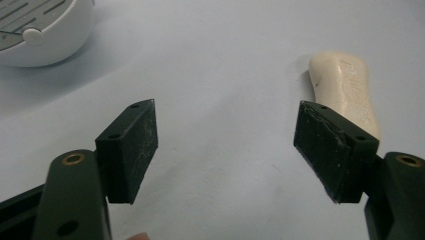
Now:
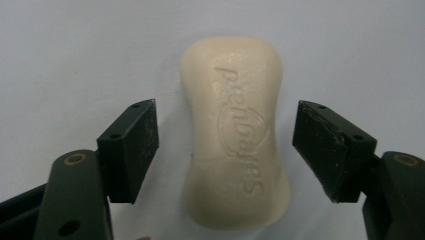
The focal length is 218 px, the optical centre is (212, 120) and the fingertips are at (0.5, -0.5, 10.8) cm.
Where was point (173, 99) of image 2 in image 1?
[295, 84]
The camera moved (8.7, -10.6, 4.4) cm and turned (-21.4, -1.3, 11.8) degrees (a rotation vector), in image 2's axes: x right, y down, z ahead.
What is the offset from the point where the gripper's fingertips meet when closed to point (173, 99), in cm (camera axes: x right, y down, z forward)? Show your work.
Same point in image 1: (295, 84)
Lens distortion: small
Without the rotation = (295, 84) rotated by (21.4, 1.3, -11.8) degrees = (295, -31)
Parallax in y = -31 - 99 = -130 px
Pixels from centre = -31 - 120 = -151 px
Depth = (focal length * move down - pixels from centre * move ahead) / parallax = (218 * (-10.6) - (-151) * 4.4) / (-130) = (-2310.8 - (-664.4)) / (-130) = -1646.4 / (-130) = 12.7 cm
Right of the camera = (x - centre x) * depth / focal length = (173 - 212) * 12.7 / 218 = -2.3 cm
Down from the camera = (y - centre y) * depth / focal length = (99 - 120) * 12.7 / 218 = -1.2 cm
From the fingertips = (right, down, depth) - fingertips = (-2.3, -1.2, 12.7) - (0.5, -0.5, 10.8) = (-2.8, -0.7, 1.9) cm
Between the fingers? no
